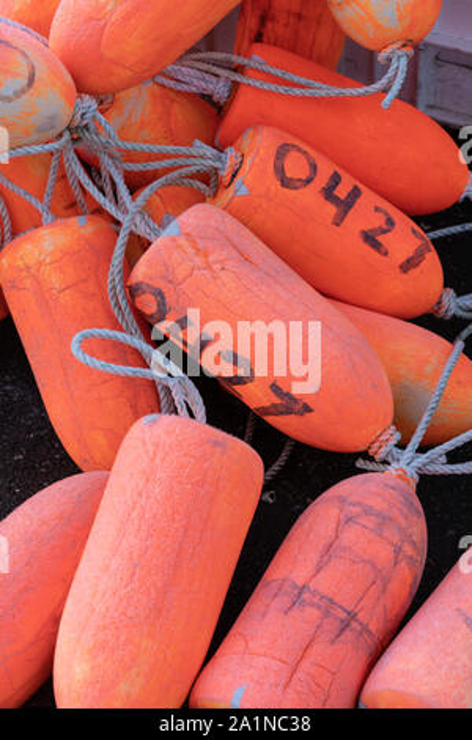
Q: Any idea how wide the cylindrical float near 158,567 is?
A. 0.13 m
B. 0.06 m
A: A. 0.13 m
